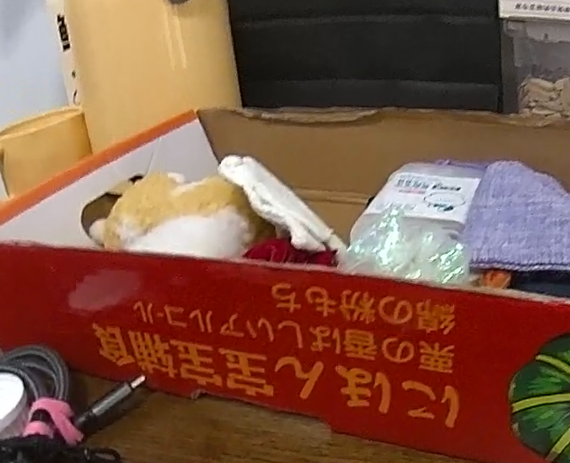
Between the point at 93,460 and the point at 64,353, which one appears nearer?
the point at 93,460

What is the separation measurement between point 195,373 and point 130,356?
0.03 metres

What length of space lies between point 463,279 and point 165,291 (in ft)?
0.36

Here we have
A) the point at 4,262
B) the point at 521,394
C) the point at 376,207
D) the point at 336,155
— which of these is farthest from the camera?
the point at 336,155

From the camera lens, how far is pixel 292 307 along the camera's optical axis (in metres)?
0.19

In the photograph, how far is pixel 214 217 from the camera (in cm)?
29.2

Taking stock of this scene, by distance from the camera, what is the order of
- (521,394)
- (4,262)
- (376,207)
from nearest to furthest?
(521,394) < (4,262) < (376,207)

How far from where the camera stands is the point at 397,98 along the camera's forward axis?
1.778 feet

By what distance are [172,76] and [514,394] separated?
15.14 inches

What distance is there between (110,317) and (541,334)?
0.17 metres

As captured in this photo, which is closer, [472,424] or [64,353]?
[472,424]

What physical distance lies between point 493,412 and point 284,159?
0.950ft

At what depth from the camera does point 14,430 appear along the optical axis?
0.735 ft

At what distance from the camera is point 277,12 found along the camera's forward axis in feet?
1.84

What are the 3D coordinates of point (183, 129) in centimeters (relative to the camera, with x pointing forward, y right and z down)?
(43.4, -7.4, -7.7)

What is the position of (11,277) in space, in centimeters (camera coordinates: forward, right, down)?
(25.6, -12.6, 1.7)

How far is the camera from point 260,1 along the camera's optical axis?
1.845 feet

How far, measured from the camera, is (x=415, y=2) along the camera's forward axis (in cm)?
50.3

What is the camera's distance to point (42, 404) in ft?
0.71

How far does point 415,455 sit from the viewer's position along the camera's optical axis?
0.644 feet

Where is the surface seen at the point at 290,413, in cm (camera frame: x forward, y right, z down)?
(22.5, 0.2, 7.0)

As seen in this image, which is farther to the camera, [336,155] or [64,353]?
[336,155]

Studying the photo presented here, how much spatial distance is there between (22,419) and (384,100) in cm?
42.9
